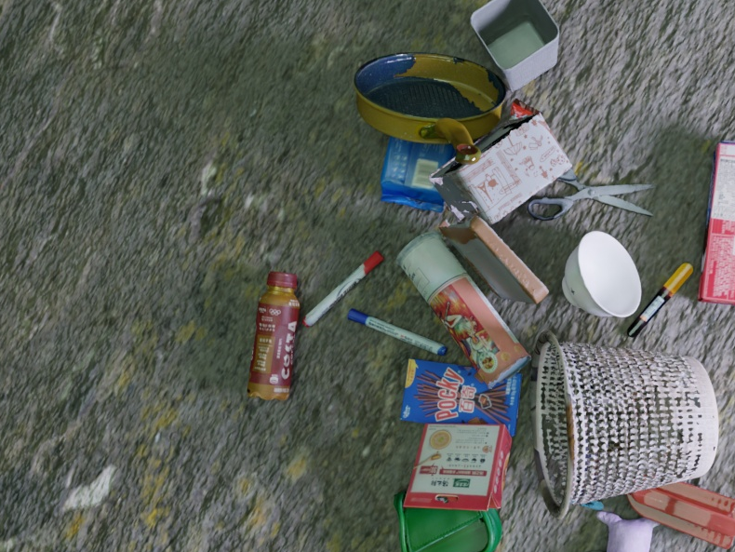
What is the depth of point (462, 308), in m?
1.090
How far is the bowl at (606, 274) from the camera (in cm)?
111.5
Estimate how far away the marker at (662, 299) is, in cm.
113.3
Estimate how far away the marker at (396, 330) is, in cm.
117.7
